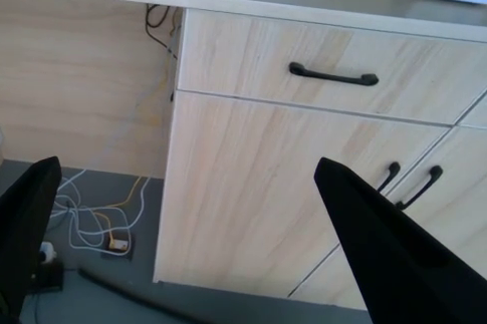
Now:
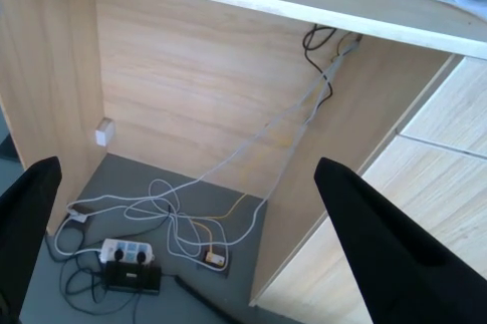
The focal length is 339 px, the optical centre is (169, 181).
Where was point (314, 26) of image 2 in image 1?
[146, 5]
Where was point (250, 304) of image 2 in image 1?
[154, 281]
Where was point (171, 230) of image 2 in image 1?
[72, 224]
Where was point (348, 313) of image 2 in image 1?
[230, 270]
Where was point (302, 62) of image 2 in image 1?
[150, 40]
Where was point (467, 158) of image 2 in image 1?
[239, 103]
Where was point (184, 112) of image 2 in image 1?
[62, 106]
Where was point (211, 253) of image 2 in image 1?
[113, 239]
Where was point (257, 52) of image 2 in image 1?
[107, 36]
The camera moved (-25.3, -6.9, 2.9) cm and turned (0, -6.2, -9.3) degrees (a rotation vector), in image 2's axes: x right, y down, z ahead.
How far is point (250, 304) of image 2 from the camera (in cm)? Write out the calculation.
In image 1: (154, 281)
Lens distortion: small
With the camera's turn undone = (154, 281) rotated by (0, 6.2, 9.3) degrees = (175, 280)
Parallax in x = 175 - 250 = -75 px
Pixels from centre = 175 - 169 = 6 px
Depth = (focal length × move right - pixels from centre × move ahead) / parallax = (339 × (-25.3) - 6 × 2.9) / (-75) = (-8576.7 - 17.4) / (-75) = -8594.1 / (-75) = 114.6 cm
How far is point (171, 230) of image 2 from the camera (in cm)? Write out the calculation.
In image 1: (72, 224)
Lens distortion: small
With the camera's turn undone = (72, 224) rotated by (0, 6.2, 9.3) degrees = (105, 210)
Parallax in x = 105 - 171 = -66 px
Pixels from centre = 105 - 169 = -64 px
Depth = (focal length × move right - pixels from centre × move ahead) / parallax = (339 × (-25.3) - (-64) × 2.9) / (-66) = (-8576.7 - (-185.6)) / (-66) = -8391.1 / (-66) = 127.1 cm
